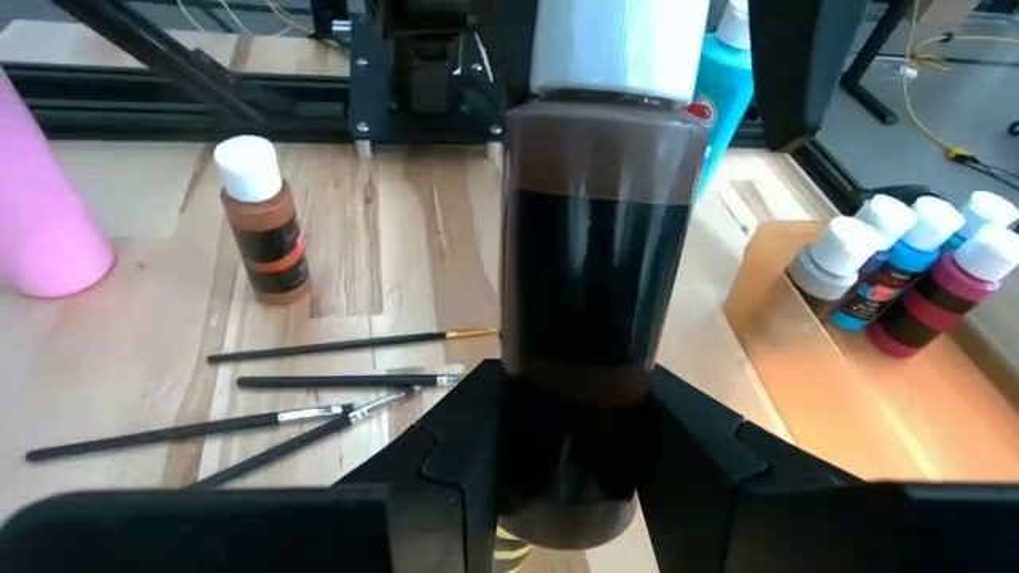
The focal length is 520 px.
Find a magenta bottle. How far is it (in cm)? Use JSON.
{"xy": [972, 269], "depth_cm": 30.3}
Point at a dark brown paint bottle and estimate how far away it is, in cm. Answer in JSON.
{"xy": [607, 142], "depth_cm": 7.2}
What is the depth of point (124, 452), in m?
0.242
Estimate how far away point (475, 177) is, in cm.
42.3
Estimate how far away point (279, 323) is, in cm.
30.3
